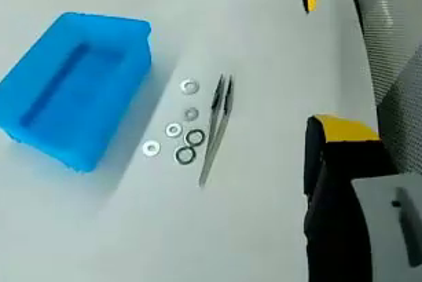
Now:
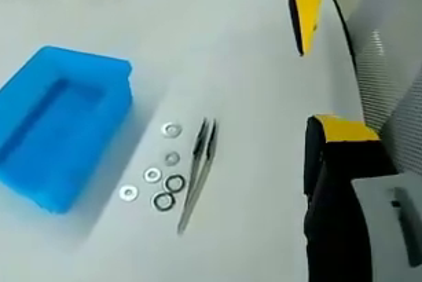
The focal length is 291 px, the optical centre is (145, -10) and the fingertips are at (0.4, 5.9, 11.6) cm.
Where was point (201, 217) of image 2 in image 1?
[220, 171]
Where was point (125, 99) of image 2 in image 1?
[145, 59]
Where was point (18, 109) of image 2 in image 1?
[41, 75]
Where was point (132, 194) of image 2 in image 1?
[155, 149]
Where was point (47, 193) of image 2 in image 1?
[72, 153]
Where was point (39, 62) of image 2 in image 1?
[59, 28]
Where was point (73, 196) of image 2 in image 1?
[98, 154]
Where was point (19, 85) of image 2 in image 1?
[42, 51]
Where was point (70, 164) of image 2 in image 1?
[93, 125]
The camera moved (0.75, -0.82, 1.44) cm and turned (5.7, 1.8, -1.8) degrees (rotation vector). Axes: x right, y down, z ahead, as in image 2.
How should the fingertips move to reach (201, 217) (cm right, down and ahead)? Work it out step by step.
Same point in image 1: (220, 171)
Lens distortion: too large to triangulate
Depth ≈ 17.2 cm
Right of the camera ≈ 4.3 cm
Down from the camera ≈ 17.7 cm
From the fingertips = (right, down, depth) - fingertips = (4.3, 17.7, 17.2) - (0.4, 5.9, 11.6) = (3.9, 11.8, 5.6) cm
Would closing now pinch that exact spot? no
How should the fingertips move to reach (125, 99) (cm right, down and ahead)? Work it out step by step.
Same point in image 1: (145, 59)
Lens distortion: small
Without the rotation = (145, 59) rotated by (-5.7, -1.8, 1.8) degrees = (133, 90)
Shift in y = 90 - 99 = -9 px, too small to triangulate
Depth ≈ 28.4 cm
Right of the camera ≈ -2.1 cm
Down from the camera ≈ 11.3 cm
From the fingertips = (right, down, depth) - fingertips = (-2.1, 11.3, 28.4) - (0.4, 5.9, 11.6) = (-2.5, 5.4, 16.8) cm
Would closing now pinch that exact spot? no
